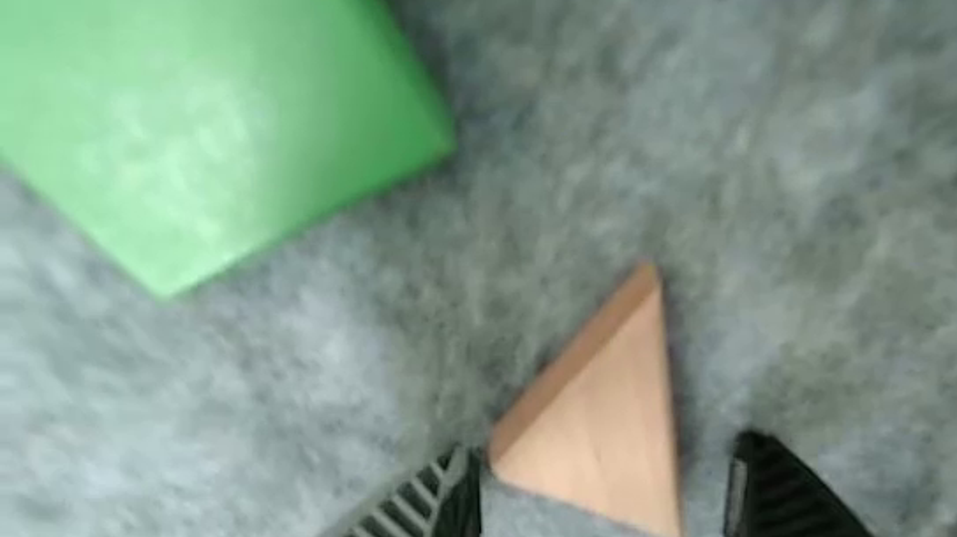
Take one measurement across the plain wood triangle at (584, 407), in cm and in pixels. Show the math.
Real span ≈ 2.3 cm
Edge pixels: (507, 413), (672, 402)
Span in pixels = √((672 − 507)² + (413 − 402)²) = 165 px
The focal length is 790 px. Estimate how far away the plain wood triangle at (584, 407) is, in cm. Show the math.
Distance = focal length × real span / span in pixels = 790 × 2.3 / 165 = 11.0 cm
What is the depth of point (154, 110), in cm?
6.8
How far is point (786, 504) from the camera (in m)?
0.103
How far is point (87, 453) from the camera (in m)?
0.110
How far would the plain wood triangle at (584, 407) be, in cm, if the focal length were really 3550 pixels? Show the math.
Distance = focal length × real span / span in pixels = 3550 × 2.3 / 165 = 49.5 cm
